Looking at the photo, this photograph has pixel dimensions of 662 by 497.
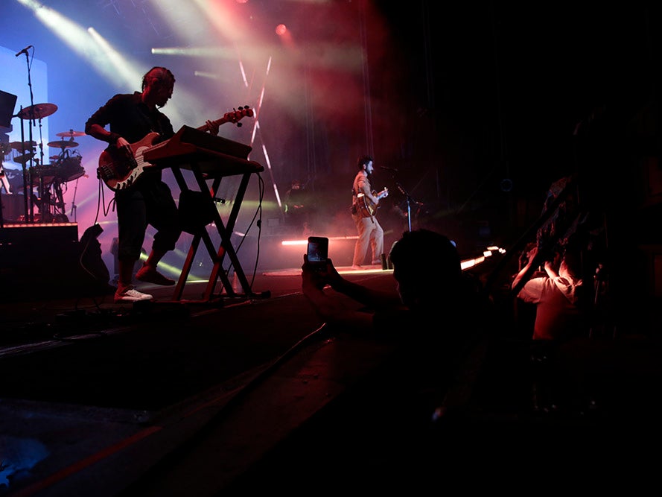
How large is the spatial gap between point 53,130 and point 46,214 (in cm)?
578

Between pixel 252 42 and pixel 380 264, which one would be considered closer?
pixel 380 264

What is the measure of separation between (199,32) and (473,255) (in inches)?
401

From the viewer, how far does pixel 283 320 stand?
227cm

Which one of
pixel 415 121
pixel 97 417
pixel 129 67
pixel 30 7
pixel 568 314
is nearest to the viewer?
pixel 97 417

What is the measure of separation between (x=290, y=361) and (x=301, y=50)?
36.4 ft

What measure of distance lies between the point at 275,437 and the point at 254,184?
11.3m

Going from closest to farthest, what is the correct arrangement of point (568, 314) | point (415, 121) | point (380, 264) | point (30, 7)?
point (568, 314), point (380, 264), point (415, 121), point (30, 7)

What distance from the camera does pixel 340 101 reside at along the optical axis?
10.4 m

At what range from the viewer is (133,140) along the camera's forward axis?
3090 mm

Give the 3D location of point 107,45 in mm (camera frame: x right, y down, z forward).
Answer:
(-6416, -5815, 12038)

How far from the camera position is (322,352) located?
5.28 feet

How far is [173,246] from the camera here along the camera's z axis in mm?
3245

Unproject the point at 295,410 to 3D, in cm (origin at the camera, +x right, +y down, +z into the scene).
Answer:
(-9, 40, 105)

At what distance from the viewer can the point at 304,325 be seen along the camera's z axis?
2.13 m

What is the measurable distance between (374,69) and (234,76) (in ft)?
16.0

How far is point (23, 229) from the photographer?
13.3 ft

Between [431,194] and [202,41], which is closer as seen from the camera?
[431,194]

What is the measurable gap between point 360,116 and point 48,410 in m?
9.66

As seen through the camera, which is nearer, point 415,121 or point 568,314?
point 568,314

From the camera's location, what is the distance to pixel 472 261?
5204mm

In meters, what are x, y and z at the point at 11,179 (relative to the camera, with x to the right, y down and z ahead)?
(-7.32, -1.59, 9.54)

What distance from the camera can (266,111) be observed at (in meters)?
12.0
